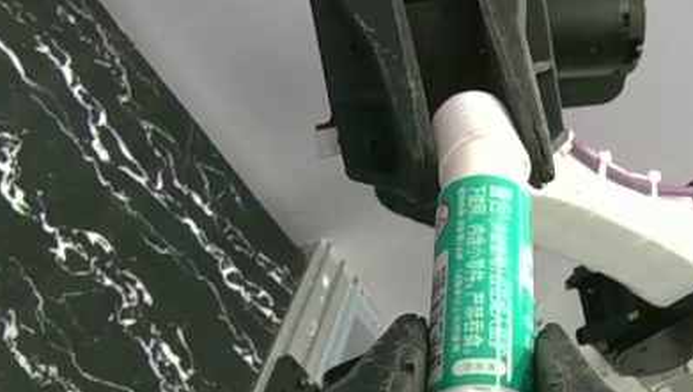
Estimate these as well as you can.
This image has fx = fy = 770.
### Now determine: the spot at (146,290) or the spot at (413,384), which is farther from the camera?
The spot at (146,290)

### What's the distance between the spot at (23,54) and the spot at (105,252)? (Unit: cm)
17.7 centimetres

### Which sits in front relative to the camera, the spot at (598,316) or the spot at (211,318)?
The spot at (598,316)

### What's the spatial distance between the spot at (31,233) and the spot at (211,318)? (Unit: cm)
18.3 centimetres

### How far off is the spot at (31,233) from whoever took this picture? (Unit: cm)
61.9 centimetres

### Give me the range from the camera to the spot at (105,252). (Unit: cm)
66.8 centimetres

